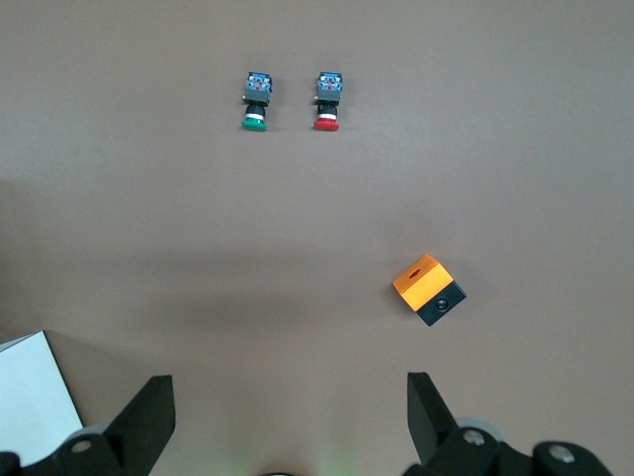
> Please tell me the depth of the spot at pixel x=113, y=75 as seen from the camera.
60.5 cm
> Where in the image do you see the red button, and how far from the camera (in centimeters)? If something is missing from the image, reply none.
x=325, y=103, 58.8 cm
